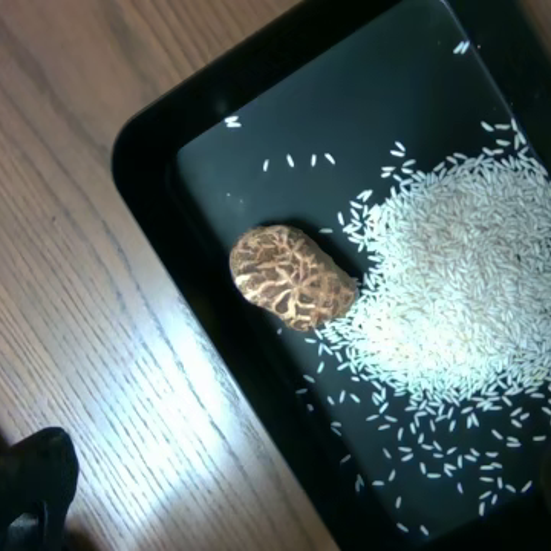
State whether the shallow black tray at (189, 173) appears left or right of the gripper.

That's left.

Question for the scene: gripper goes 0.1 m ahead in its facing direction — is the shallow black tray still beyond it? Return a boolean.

True

